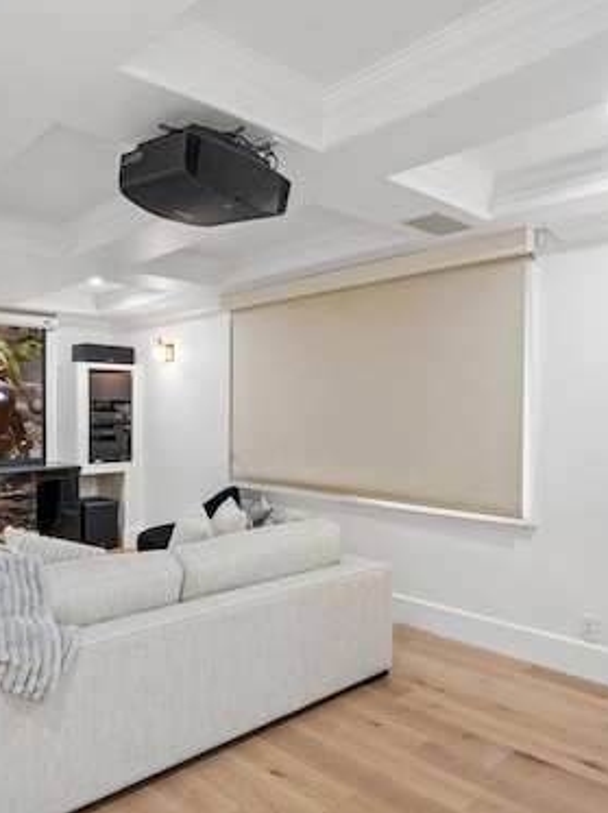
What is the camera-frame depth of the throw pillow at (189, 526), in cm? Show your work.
Opposite edges: (169, 545), (214, 533)
True span across the view ≈ 22.0 cm
Apparent span = √((214 − 169)² + (545 − 533)²) = 47 px
Focal length ≈ 640 px
Depth = focal length × true span ÷ apparent span = 640 × 22.0 ÷ 47 = 299.6 cm
